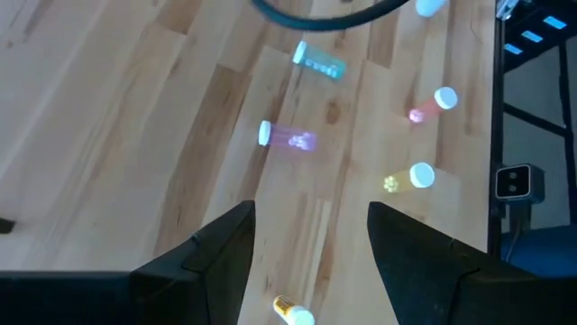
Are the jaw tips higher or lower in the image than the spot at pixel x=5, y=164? Lower.
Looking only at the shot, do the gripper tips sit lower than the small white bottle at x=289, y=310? No.
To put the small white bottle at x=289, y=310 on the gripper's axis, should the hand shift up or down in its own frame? Down.
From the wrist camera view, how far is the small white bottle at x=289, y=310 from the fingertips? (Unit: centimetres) 16.8 cm.
